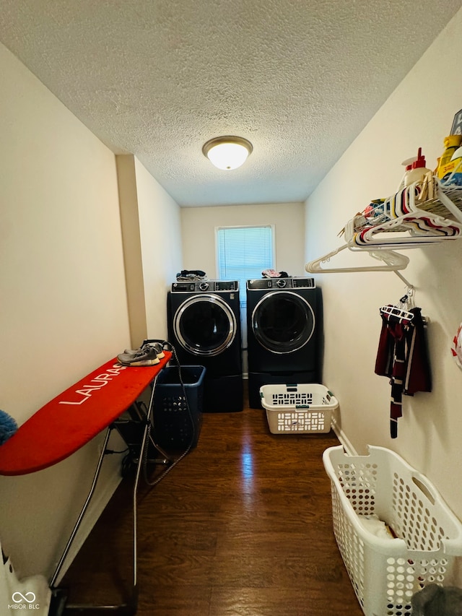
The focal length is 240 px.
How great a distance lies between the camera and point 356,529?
89 centimetres

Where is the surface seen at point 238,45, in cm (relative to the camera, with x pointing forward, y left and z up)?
(96, -3, 107)

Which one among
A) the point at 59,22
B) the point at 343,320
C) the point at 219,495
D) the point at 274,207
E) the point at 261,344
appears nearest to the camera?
the point at 59,22

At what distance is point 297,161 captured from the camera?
1989 mm

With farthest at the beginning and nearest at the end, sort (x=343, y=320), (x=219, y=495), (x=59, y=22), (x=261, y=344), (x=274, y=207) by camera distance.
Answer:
(x=274, y=207) → (x=261, y=344) → (x=343, y=320) → (x=219, y=495) → (x=59, y=22)

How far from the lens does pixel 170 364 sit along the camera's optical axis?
2443 millimetres

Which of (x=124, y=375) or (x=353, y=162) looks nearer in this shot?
(x=124, y=375)

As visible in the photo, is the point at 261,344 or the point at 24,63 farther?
the point at 261,344

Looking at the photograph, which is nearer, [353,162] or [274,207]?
[353,162]

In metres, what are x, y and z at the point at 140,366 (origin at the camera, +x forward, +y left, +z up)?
(1.45, 0.56, -0.36)

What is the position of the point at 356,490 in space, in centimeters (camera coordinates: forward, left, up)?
(128, -68, -99)

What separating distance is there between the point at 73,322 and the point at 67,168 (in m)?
0.84

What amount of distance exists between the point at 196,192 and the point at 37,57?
67.0 inches

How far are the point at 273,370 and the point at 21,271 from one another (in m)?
2.14

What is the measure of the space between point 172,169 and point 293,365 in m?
2.18

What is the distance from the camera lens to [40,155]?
1115mm

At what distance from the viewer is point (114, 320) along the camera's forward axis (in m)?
1.70

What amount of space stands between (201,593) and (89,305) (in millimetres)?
1534

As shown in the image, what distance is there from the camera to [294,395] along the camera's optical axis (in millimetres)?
2391

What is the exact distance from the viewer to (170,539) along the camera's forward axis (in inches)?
50.1

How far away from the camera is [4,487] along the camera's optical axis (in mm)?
903

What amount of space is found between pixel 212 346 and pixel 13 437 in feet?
5.64

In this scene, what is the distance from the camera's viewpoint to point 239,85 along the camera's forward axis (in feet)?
3.82
